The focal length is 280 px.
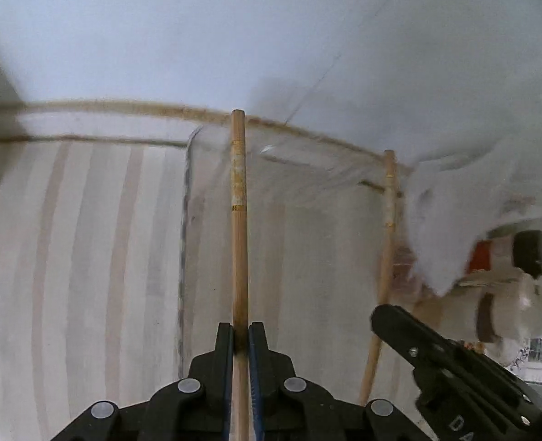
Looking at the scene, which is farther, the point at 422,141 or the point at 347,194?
the point at 347,194

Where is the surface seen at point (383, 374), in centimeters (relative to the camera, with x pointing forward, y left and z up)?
(30.1, -15.4, -19.2)

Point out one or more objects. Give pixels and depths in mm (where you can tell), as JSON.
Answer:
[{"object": "clear bin", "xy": [186, 240]}, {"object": "striped worktop", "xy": [54, 267], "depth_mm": 198}, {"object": "wooden chopstick", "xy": [239, 240], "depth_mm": 133}]

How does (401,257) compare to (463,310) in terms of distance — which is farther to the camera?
(463,310)

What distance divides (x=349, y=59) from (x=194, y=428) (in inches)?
8.70

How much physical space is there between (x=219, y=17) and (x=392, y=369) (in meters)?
0.410

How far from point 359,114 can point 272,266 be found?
16.9cm

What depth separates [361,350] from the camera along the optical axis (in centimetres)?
29.5

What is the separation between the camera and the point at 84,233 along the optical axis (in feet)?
0.712

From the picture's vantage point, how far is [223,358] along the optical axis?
89mm

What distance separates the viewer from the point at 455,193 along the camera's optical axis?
0.222 metres

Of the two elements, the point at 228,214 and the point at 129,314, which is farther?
the point at 228,214

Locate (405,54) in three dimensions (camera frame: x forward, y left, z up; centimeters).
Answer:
(15.5, -9.8, 11.9)

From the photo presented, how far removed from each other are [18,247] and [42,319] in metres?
0.075

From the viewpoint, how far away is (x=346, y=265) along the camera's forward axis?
1.019 feet

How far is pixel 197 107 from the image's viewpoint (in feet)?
0.764

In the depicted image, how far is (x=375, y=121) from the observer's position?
0.783 ft

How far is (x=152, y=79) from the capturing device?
0.193 meters
